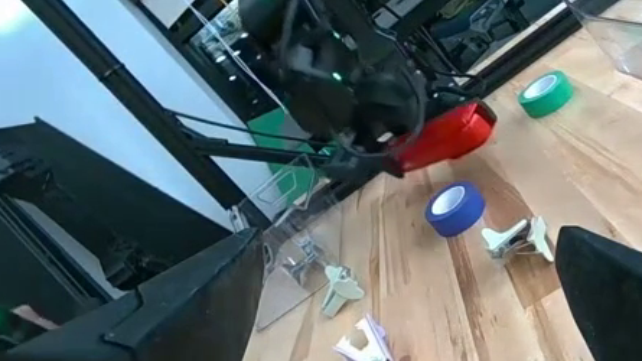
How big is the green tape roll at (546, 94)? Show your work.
True size ≈ 5.9 cm
Opposite edges: (523, 106), (569, 83)
Size in the image = √((569 - 523)² + (106 - 83)²) = 51 px
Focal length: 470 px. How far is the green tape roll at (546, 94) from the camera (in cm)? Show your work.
Depth = focal length · true size / size in the image = 470 · 5.9 / 51 = 54.4 cm
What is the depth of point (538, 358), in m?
0.303
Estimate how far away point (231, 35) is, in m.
3.589
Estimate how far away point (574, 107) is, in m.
0.529
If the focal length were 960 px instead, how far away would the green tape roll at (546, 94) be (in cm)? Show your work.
Depth = focal length · true size / size in the image = 960 · 5.9 / 51 = 111.1 cm
